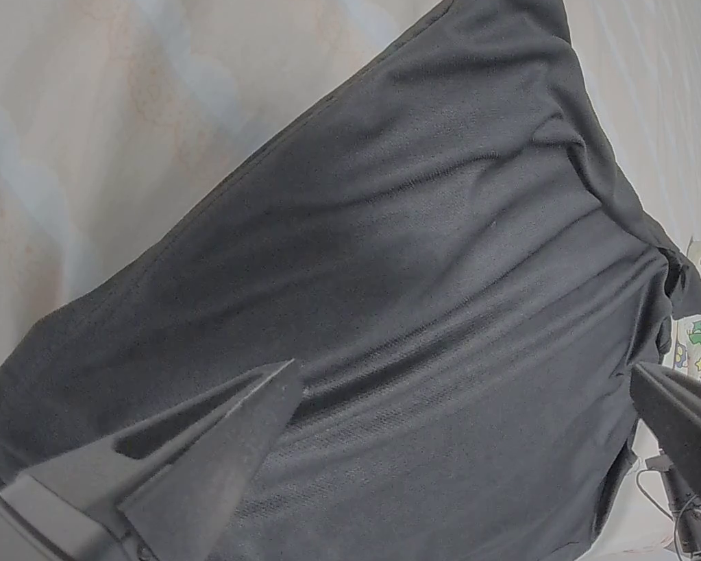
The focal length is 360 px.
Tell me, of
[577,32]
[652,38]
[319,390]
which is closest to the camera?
[319,390]

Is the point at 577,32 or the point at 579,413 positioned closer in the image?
the point at 577,32

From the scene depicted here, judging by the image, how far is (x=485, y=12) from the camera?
0.145 meters

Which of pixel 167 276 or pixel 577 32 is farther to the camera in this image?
pixel 577 32

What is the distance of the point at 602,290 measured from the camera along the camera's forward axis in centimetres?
25.5

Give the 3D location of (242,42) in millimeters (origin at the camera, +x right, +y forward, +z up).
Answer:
(-46, 117, 85)

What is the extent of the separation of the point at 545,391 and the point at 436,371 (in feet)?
0.392

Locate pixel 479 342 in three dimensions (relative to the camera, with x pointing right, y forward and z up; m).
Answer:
(0.071, 0.196, -0.037)

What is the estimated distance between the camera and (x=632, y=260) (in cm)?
28.0

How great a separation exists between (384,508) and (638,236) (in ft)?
1.050

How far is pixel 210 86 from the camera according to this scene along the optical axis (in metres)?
0.118

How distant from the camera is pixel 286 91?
129 millimetres

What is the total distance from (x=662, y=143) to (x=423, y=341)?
15.60 inches

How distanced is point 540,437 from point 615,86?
316 mm

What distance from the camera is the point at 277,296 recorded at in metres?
0.144

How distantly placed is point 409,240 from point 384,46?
0.090m

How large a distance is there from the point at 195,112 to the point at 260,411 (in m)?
0.098

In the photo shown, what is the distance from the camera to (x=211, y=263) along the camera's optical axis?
0.130 m

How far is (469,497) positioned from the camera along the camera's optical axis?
22.0 cm

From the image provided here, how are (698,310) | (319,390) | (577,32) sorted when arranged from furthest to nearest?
(698,310), (577,32), (319,390)

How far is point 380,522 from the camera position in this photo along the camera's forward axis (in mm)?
187

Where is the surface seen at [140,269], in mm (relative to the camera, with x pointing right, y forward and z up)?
(-72, 121, 1)

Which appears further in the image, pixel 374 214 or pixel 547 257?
pixel 547 257
